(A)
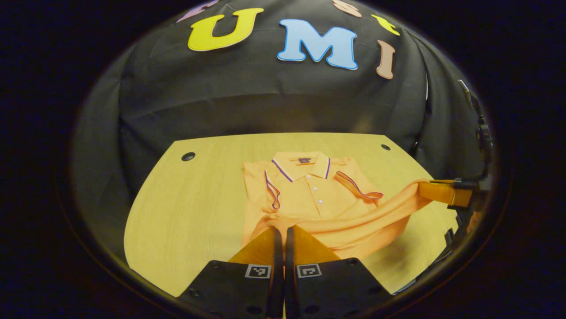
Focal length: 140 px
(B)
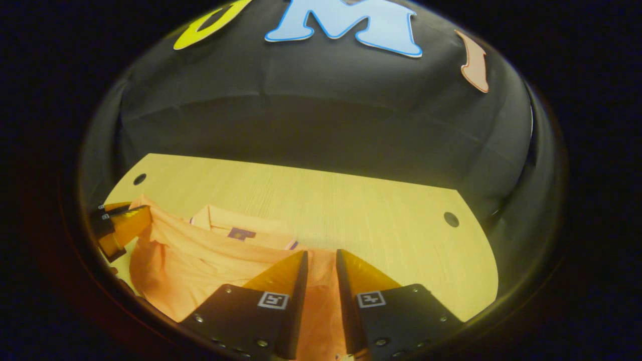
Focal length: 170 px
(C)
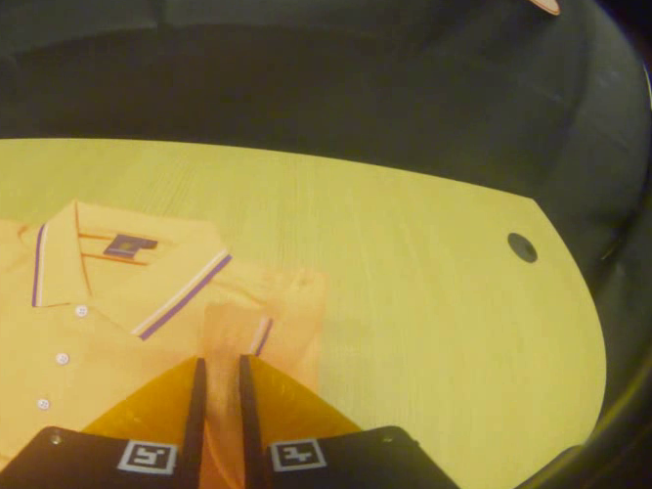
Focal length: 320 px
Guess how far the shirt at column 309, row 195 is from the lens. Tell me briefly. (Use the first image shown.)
Looks like 34.1 centimeters.
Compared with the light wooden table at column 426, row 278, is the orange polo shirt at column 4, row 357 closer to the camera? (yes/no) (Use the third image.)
yes
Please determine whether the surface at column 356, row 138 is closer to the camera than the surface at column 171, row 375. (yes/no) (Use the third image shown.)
no
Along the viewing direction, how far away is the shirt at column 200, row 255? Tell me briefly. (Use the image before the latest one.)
The depth is 15.0 centimeters.
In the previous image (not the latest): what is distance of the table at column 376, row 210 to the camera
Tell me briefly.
28.9 centimeters or so.
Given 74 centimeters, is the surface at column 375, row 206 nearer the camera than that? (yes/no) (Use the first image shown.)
yes
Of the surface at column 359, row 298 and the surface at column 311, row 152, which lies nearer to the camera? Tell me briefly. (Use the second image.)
The surface at column 359, row 298 is in front.
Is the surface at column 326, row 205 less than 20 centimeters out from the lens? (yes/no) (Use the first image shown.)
no
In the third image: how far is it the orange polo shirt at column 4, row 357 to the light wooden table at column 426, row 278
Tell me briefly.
Approximately 34.8 centimeters.
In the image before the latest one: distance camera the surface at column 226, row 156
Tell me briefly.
Around 36.2 centimeters.
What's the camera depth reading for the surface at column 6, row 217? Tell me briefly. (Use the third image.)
Estimated at 18.9 centimeters.
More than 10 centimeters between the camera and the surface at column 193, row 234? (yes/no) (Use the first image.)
yes
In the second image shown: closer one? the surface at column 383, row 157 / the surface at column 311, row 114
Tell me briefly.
The surface at column 311, row 114 is in front.
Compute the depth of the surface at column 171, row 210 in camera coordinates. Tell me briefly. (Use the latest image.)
Depth: 26.3 centimeters.
